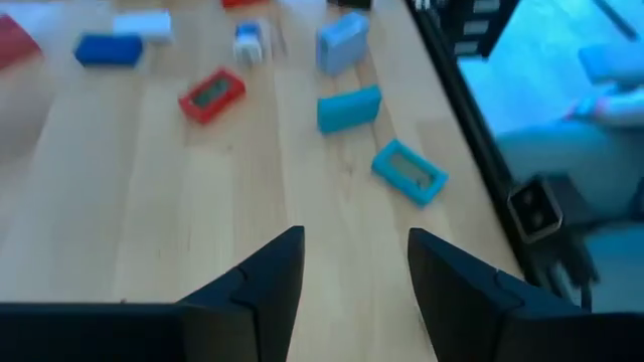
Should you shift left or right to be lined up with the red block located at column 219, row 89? left
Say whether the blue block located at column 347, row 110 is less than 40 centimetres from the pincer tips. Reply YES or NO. YES
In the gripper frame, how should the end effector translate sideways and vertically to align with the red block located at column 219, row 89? left: 12.1 centimetres and up: 3.2 centimetres
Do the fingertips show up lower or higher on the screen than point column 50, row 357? higher
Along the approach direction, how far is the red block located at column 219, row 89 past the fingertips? 25.7 centimetres
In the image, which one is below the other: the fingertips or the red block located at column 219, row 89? the fingertips
